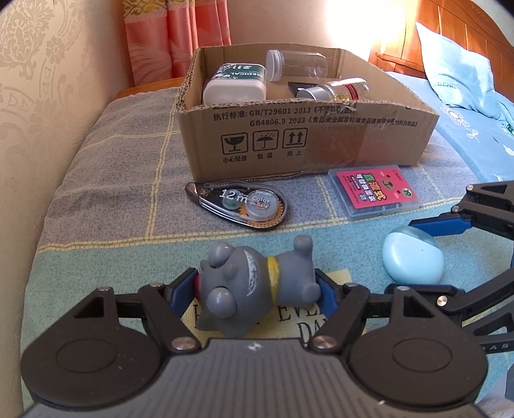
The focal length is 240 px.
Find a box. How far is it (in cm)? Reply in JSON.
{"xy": [282, 135], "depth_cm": 18.0}
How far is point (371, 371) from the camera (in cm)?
4.5
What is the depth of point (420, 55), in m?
0.722
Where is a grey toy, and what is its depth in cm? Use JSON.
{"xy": [240, 285], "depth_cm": 11.5}
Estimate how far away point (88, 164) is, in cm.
22.4
